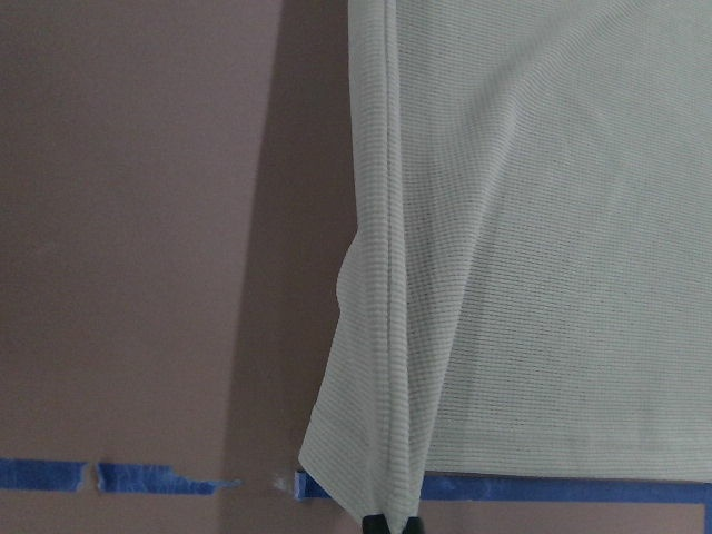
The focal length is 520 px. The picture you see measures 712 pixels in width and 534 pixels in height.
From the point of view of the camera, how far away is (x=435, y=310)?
0.663 ft

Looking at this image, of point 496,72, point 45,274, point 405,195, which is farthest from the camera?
point 496,72

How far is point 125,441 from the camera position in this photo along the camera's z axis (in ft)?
0.609

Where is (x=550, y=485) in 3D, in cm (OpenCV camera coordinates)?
(8.9, 10.0, 23.9)

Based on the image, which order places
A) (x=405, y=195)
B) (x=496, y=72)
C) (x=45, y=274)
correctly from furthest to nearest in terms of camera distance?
(x=496, y=72)
(x=405, y=195)
(x=45, y=274)

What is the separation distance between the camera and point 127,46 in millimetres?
199

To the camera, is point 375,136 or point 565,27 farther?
point 565,27

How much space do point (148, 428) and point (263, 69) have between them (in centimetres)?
14.8

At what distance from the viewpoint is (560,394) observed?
247 millimetres

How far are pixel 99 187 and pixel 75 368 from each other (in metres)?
0.066

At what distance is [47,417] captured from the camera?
0.179m

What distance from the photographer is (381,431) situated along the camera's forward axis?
16.0 centimetres

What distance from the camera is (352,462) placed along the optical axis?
168 millimetres

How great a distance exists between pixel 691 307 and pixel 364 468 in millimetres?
215

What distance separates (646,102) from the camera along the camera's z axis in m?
0.282

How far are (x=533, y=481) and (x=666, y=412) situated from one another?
0.088 m

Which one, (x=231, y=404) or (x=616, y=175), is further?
(x=616, y=175)

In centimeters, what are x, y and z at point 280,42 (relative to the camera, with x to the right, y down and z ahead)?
(-3.2, -9.6, 21.9)

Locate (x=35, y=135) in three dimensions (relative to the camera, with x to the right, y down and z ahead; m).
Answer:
(-0.116, -0.049, 0.186)

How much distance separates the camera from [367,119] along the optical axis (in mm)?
188

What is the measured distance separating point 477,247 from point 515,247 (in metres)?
0.020

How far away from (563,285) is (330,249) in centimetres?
11.9
